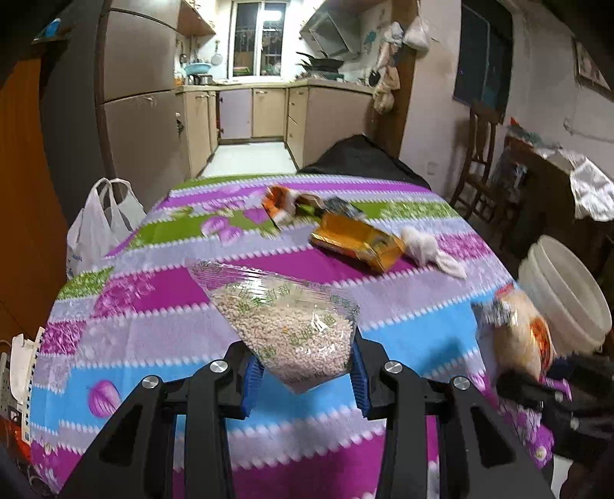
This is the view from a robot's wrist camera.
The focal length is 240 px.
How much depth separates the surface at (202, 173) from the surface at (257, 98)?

0.49 m.

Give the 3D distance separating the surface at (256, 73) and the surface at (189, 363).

3.72 m.

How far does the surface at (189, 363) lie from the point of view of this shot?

0.16 m.

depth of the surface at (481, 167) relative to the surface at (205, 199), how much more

0.98 m.

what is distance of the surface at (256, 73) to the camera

2.54 m.

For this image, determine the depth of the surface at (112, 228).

0.46 m.

